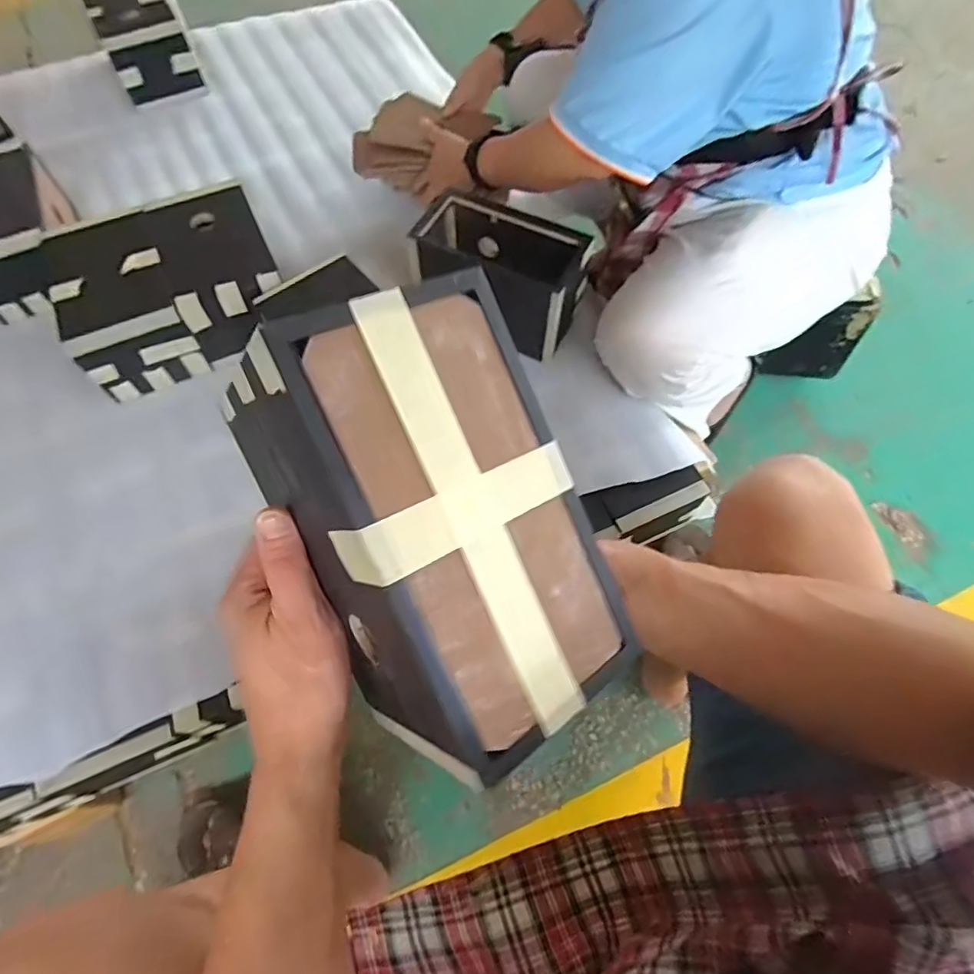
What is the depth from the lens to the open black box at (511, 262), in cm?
76.6
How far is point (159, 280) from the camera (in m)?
0.715
